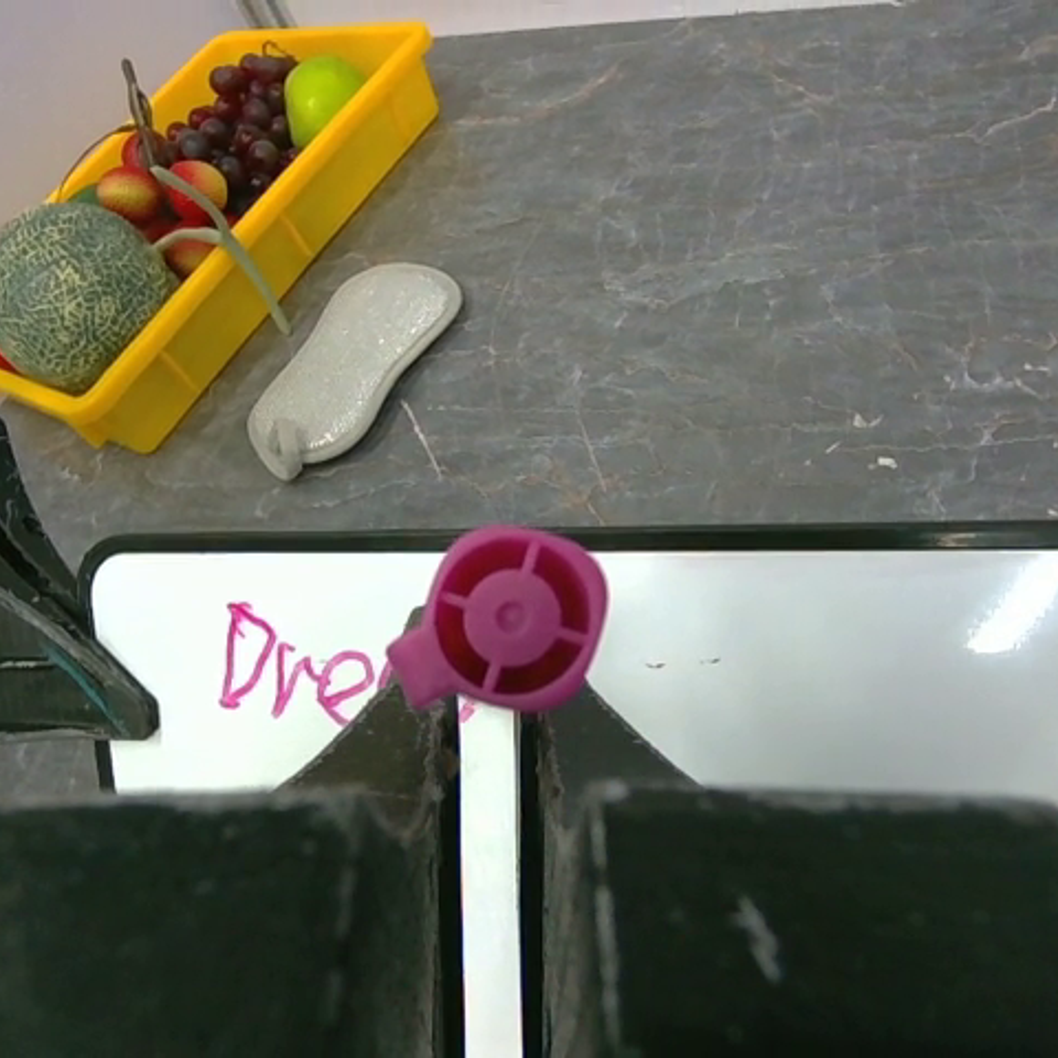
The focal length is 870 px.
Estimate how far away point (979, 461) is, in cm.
35.0
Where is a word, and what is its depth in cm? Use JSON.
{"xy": [349, 673], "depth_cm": 23.3}
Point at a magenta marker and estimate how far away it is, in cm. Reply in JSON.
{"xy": [505, 638], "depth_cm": 8.1}
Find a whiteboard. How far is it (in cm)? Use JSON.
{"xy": [946, 666], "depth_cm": 17.8}
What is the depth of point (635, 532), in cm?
20.1
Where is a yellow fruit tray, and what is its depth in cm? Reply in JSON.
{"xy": [144, 395], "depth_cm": 51.6}
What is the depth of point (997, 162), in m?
0.43
